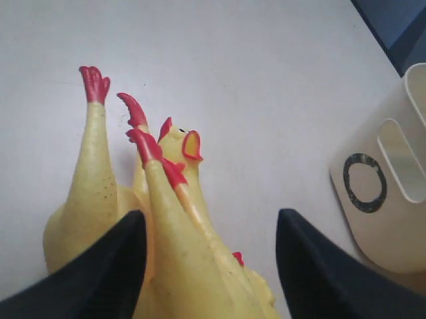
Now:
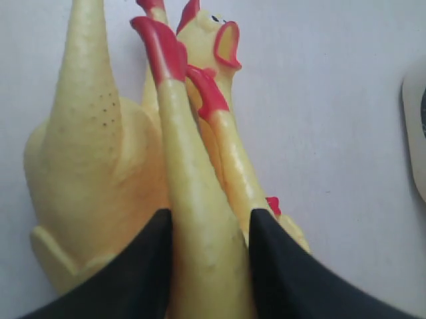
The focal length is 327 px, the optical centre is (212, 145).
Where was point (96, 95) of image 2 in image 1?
[100, 178]
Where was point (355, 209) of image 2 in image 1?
hidden
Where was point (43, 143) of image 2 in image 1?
[61, 215]
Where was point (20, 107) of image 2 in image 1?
[34, 207]
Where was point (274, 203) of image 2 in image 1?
[238, 256]
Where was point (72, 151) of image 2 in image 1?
[83, 216]
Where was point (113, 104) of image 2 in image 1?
[111, 183]
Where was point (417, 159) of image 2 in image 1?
[353, 222]
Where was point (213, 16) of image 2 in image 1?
[180, 129]
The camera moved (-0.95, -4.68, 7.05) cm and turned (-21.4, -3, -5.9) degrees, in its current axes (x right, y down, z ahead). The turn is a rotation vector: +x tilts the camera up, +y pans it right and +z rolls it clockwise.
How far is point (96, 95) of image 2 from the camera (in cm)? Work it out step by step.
Same point in image 1: (100, 178)
Lens distortion: small
With the camera's turn undone = (100, 178) rotated by (21.4, 3, 5.9) degrees = (119, 43)
Disparity in y = 43 - 95 = -52 px
Pixels from centre = 43 - 145 = -102 px
Depth = (focal length * move down - pixels from centre * move ahead) / disparity = (327 * (-4.68) - (-102) * 7.05) / (-52) = (-1530.36 - (-719.1)) / (-52) = -811.26 / (-52) = 15.6 cm
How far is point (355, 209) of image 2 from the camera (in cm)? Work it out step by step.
Same point in image 1: hidden, so can't triangulate
Estimated depth ≈ 27.8 cm
